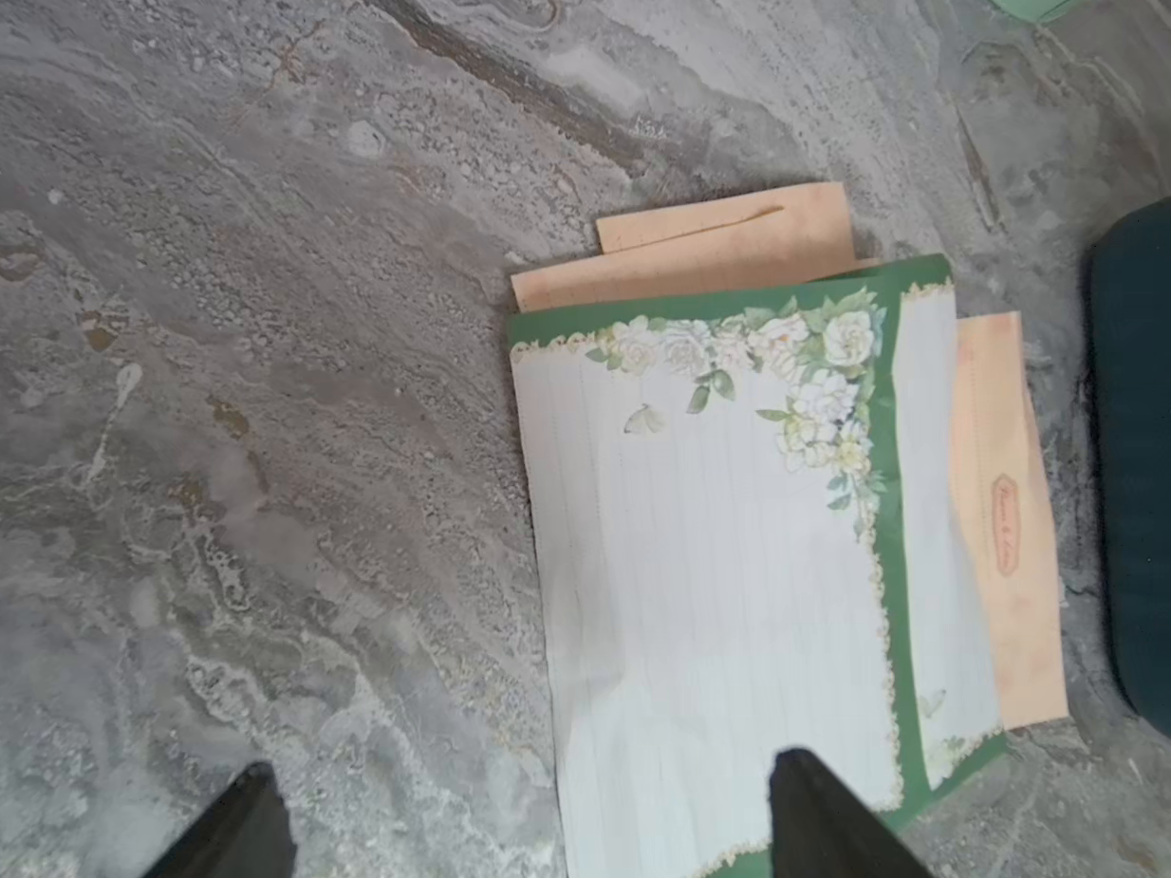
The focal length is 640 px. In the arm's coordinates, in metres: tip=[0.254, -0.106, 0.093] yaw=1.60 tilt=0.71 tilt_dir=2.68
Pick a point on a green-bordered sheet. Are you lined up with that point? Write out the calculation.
Green-bordered sheet: pixel (764, 605)
Spot straight below the gripper: (415, 662)
Error right in the picture ≈ 0.101 m
Error up in the picture ≈ 0.011 m
Picture right, in the arm's axes = (cos(yaw), sin(yaw)) = (cos(1.60), sin(1.60)) = (-0.029, 1.000)
Picture up, in the arm's axes = (-sin(yaw), cos(yaw)) = (-1.000, -0.029)
Move = error right × picture right + error up × picture up = 0.101 × (-0.029, 1.000) + 0.011 × (-1.000, -0.029) = (-0.014, 0.101) m
New position = tip + move = (0.254, -0.106) + (-0.014, 0.101) = (0.240, -0.005) m
Distance to move = √((-0.014)² + 0.101²) = 0.102 m
Lined up (within 0.02 m)? 0.102 ≥ 0.02, so no
